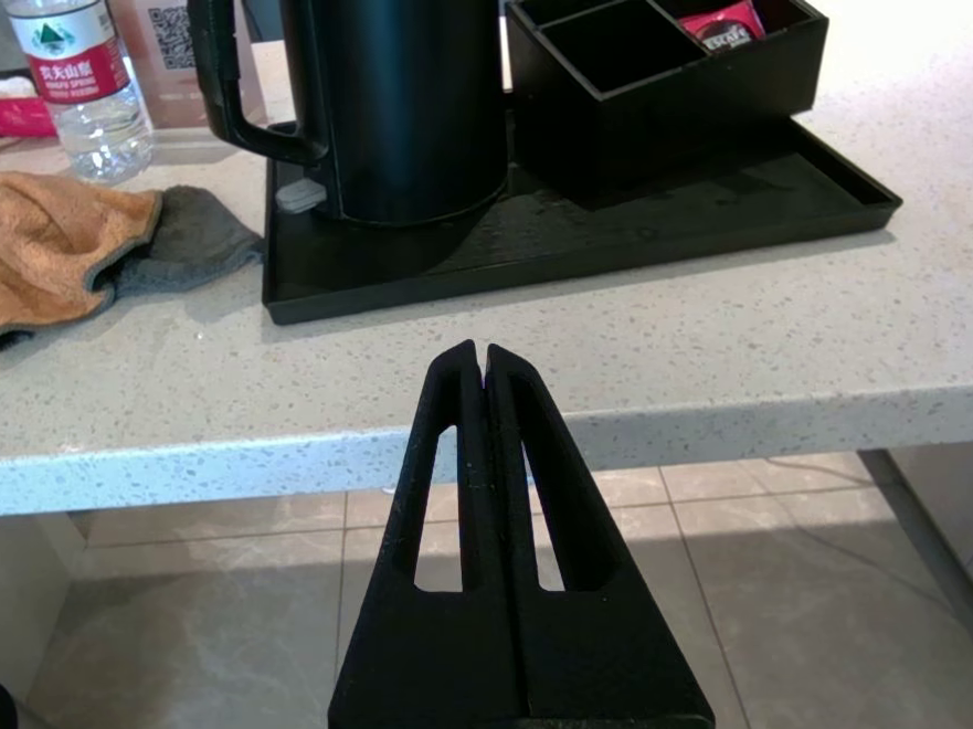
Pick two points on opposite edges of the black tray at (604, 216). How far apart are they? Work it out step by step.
Actual size ≈ 37.3 cm
Endpoints: (267, 243), (895, 194)
Apparent size = √((895 - 267)² + (243 - 194)²) = 630 px
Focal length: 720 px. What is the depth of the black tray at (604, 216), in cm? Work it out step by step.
Distance = focal length × actual size / apparent size = 720 × 37.3 / 630 = 42.6 cm
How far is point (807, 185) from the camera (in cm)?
44.6
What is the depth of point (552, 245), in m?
0.43
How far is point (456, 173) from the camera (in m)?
0.44
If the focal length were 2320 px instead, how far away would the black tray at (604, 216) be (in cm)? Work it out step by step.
Distance = focal length × actual size / apparent size = 2320 × 37.3 / 630 = 137.4 cm
